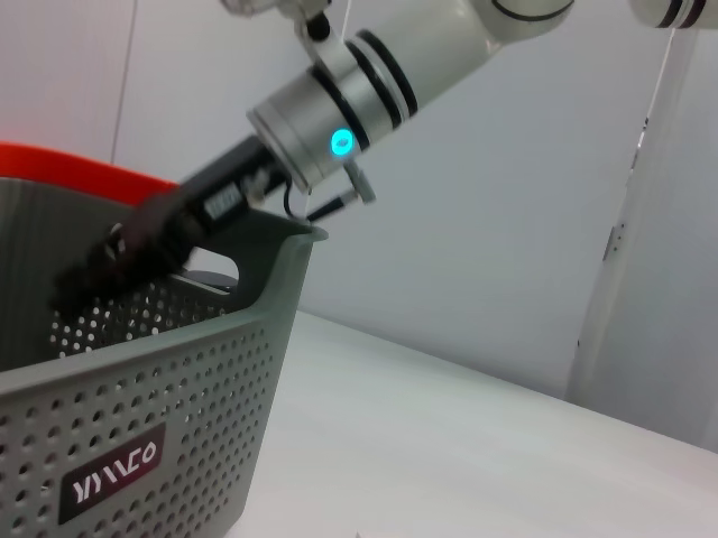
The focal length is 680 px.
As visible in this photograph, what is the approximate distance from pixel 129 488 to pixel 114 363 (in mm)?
73

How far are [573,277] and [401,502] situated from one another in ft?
1.46

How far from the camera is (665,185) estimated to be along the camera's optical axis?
0.82 m

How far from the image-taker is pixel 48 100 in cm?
50.9

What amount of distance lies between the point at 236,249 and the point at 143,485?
190 millimetres

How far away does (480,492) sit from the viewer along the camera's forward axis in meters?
0.56

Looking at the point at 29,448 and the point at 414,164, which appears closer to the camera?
the point at 29,448

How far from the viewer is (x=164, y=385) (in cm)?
29.0

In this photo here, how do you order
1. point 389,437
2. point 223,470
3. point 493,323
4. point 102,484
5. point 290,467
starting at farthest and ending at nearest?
point 493,323
point 389,437
point 290,467
point 223,470
point 102,484

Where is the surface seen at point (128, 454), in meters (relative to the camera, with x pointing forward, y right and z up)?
(0.280, -0.091, -0.074)

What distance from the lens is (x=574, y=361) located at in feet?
2.88

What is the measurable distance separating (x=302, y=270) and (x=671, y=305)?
0.61m

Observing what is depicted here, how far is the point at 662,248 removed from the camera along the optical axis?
0.83 metres

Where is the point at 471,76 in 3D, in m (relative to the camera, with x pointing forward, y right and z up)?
(0.851, 0.149, 0.245)

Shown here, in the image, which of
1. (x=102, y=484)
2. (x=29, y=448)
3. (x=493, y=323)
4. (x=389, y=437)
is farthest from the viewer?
(x=493, y=323)

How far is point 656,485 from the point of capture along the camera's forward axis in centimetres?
65.0

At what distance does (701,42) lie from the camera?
0.78m

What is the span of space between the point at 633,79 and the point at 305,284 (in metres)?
0.49

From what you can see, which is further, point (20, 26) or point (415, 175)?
point (415, 175)

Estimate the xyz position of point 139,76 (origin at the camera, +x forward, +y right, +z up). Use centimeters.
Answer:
(58.4, -18.0, 16.7)

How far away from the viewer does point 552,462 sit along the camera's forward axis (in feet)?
2.13

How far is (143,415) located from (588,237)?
0.68 meters
